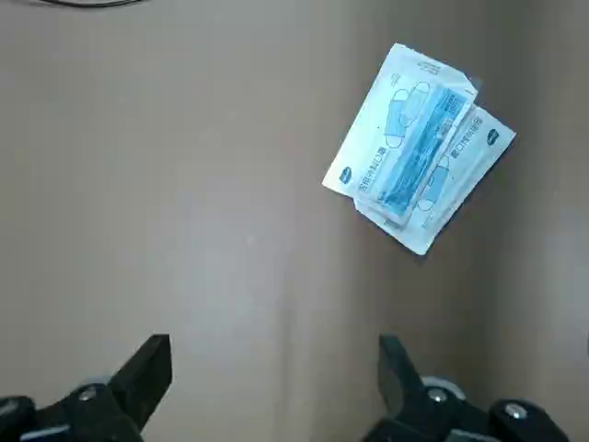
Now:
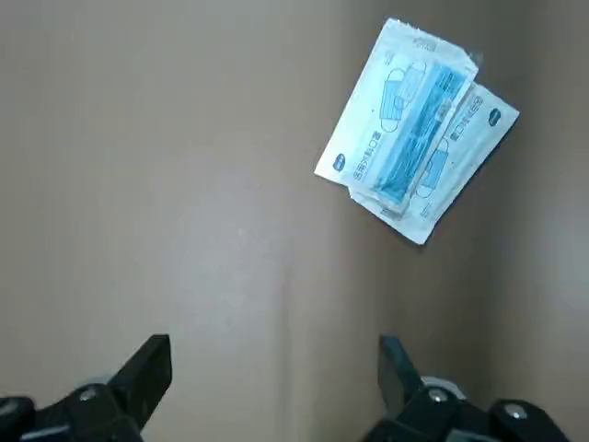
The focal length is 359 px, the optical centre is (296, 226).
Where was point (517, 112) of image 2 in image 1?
[514, 133]
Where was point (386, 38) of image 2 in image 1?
[392, 61]
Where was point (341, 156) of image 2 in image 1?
[348, 169]
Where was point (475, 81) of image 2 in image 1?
[474, 103]
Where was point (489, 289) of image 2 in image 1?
[486, 300]
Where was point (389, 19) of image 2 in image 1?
[395, 44]
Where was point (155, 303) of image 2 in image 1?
[165, 305]
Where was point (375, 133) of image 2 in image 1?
[380, 149]
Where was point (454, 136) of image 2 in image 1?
[454, 154]
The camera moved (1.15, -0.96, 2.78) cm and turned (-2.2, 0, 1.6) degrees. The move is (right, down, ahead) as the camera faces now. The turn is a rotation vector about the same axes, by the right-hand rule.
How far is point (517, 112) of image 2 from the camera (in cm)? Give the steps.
In image 1: (514, 133)
Lens distortion: small
Corrected for the turn = (514, 133) rotated by (2.2, 0, -1.6) degrees = (514, 112)
Shift in x = 514 − 517 = -3 px, too small to triangulate
Estimated depth ≈ 53.0 cm
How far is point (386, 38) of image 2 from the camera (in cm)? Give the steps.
In image 1: (392, 61)
Lens distortion: small
Corrected for the turn = (392, 61) rotated by (2.2, 0, -1.6) degrees = (389, 41)
Shift in x = 389 − 386 = 3 px, too small to triangulate
Estimated depth ≈ 51.7 cm
